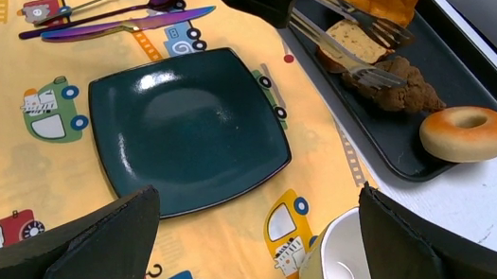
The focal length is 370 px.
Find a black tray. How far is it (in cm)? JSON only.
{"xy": [452, 63], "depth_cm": 52.9}
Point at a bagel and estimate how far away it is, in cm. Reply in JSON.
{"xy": [462, 133], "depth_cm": 40.4}
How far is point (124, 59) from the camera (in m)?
0.443
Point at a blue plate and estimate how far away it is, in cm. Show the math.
Location: (186, 125)
Edge pixels: (100, 159), (271, 106)
Span in pixels = √((271 − 100)² + (159 − 106)²) = 179 px
Actual span ≈ 18.6 cm
Distance = focal length × actual span ÷ span in pixels = 370 × 18.6 ÷ 179 = 38.4 cm
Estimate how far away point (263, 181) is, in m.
0.379
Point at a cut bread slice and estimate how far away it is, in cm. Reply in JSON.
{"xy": [345, 32], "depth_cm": 49.0}
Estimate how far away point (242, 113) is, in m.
0.412
